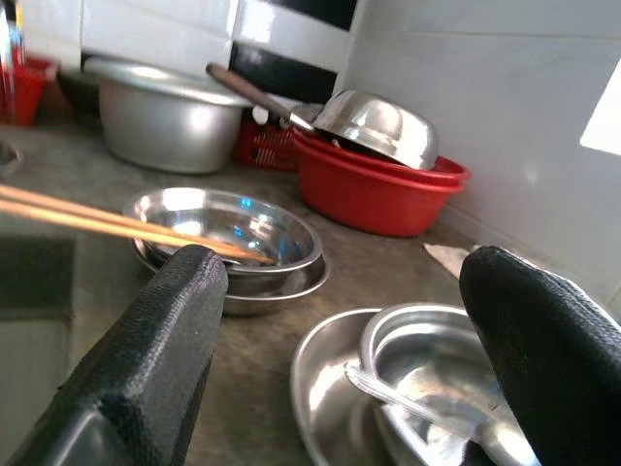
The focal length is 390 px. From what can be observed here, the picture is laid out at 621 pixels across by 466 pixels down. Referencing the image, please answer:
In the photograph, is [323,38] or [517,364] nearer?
[517,364]

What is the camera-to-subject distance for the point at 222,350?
0.831 ft

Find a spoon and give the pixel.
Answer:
[427,413]

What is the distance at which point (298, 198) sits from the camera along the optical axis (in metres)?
0.613

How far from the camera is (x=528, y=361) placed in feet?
0.248

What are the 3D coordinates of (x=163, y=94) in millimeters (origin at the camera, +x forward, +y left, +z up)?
(491, 188, 168)

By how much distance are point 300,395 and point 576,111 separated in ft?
1.824

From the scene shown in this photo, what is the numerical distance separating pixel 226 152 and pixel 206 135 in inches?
2.38

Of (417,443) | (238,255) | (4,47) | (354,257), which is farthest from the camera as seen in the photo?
(4,47)

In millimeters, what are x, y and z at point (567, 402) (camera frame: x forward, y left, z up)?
(66, -43, -29)

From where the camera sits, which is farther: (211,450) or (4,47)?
(4,47)

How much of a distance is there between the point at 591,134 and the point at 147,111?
58.0 cm

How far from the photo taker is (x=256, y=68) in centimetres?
88.0

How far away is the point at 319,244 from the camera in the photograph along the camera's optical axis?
1.079 feet

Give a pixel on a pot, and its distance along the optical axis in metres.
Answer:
(166, 116), 0.509 metres

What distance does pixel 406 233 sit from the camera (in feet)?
1.840

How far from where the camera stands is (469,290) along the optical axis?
97mm

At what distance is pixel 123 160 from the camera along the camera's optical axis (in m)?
0.562

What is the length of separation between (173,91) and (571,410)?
514mm
